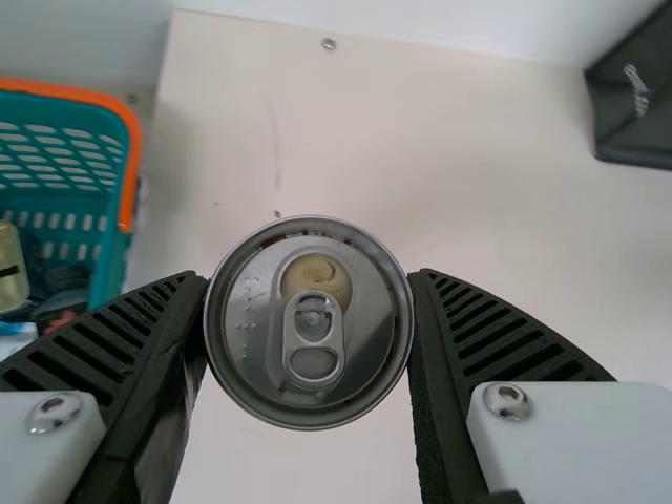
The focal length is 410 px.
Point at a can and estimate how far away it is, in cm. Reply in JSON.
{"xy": [309, 314], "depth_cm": 10.5}
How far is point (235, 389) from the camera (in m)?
0.102
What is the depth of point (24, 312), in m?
0.444
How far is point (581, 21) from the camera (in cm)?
43.6
